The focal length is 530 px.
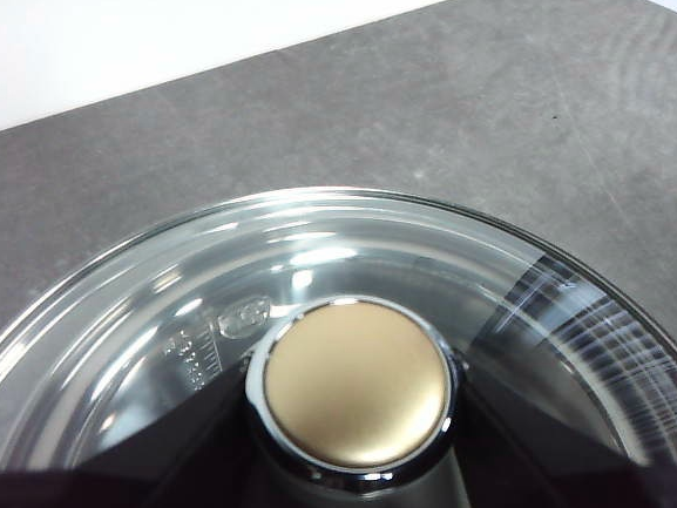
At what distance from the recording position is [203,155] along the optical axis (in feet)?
1.71

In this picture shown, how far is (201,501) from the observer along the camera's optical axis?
3.47 inches

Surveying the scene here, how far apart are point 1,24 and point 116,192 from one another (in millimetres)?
185

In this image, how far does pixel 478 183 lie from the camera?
496 mm

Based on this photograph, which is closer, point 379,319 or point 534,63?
point 379,319

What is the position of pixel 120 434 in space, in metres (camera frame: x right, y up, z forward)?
(-0.061, -0.051, 0.152)

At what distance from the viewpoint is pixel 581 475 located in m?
0.07

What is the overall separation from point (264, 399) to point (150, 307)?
8.2 centimetres

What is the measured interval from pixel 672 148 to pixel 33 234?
0.60 metres

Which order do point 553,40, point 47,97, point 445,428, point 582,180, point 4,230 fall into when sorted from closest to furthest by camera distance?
point 445,428 → point 4,230 → point 582,180 → point 47,97 → point 553,40

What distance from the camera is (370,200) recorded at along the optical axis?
7.30 inches

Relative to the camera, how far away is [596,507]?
0.06m

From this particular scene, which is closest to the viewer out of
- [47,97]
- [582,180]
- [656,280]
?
[656,280]

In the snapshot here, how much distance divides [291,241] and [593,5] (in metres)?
0.78

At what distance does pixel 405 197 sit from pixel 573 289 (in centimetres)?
6.2

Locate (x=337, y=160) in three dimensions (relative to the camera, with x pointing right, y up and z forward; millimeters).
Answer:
(-1, 91, 518)

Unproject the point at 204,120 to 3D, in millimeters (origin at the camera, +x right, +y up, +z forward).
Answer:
(-139, 139, 561)

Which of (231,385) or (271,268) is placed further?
(271,268)

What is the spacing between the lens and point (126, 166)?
50.9cm

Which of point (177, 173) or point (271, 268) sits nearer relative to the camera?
point (271, 268)

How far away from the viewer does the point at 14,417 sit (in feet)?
0.47

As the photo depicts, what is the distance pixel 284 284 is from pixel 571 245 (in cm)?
33.8

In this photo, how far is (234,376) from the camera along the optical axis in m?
0.11
